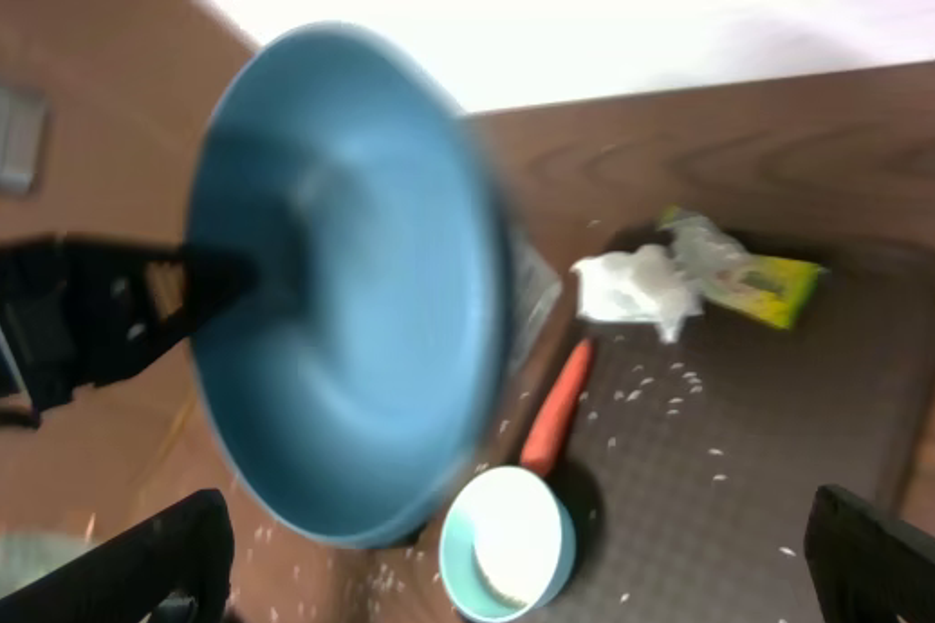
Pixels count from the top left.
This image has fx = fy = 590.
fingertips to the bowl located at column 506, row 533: 44 cm
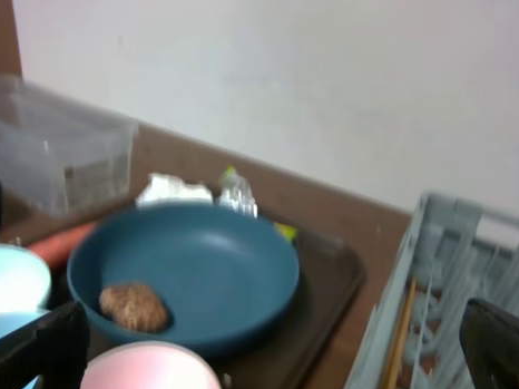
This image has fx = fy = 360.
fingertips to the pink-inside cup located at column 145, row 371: 13 cm
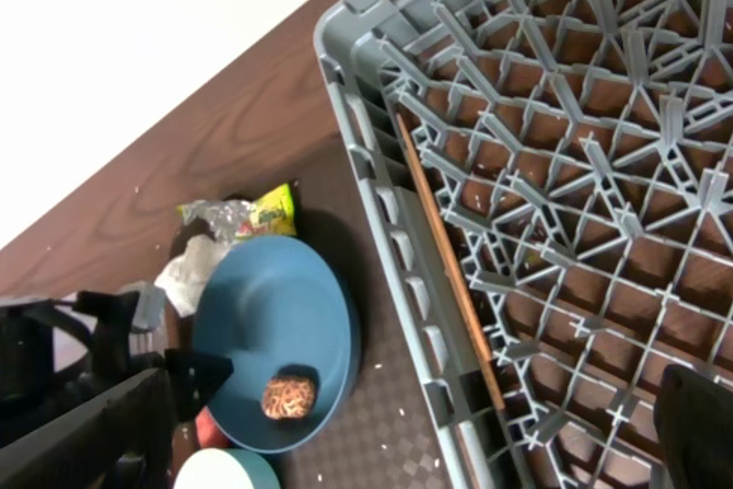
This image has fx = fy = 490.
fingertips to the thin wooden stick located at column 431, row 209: 34 cm
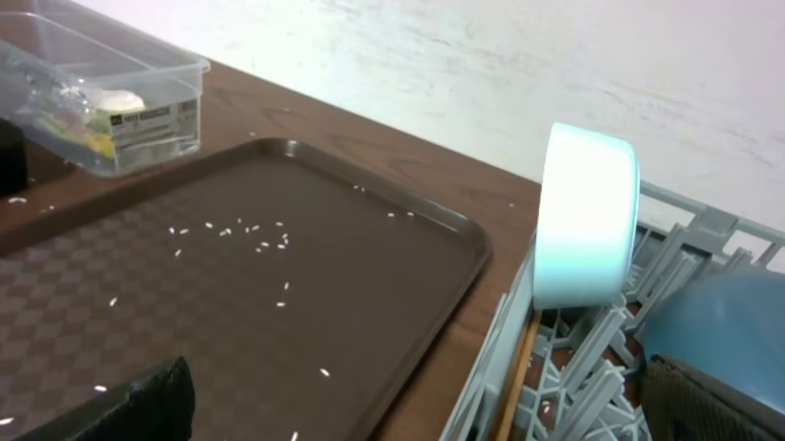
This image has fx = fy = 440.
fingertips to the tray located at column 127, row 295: 29 cm
